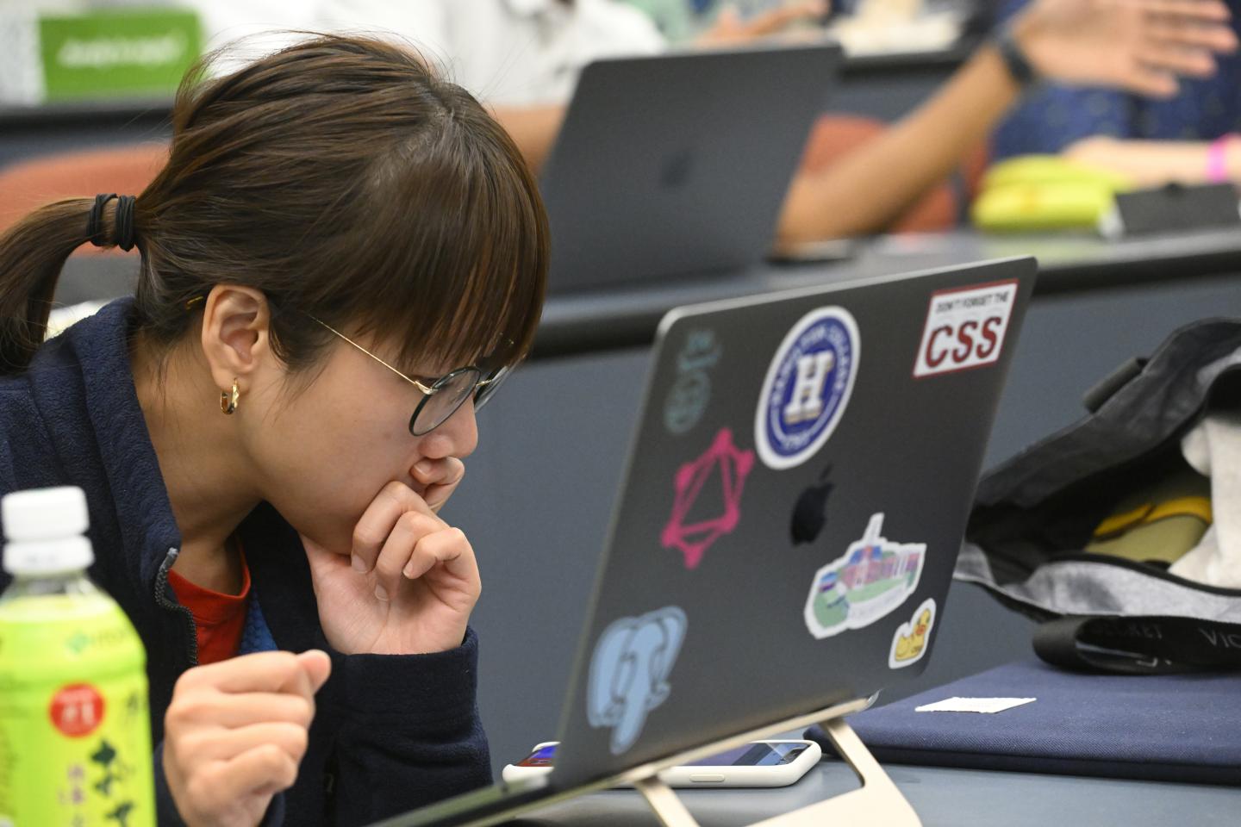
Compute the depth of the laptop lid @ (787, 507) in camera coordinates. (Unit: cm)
approximately 114.1 cm

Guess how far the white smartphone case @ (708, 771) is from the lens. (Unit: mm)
approximately 1261 mm

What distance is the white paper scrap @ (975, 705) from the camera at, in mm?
approximately 1386 mm

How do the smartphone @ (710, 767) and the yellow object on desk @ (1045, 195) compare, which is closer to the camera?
the smartphone

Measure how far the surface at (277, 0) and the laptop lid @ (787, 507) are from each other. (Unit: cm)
approximately 215.8 cm

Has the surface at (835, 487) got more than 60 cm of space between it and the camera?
yes

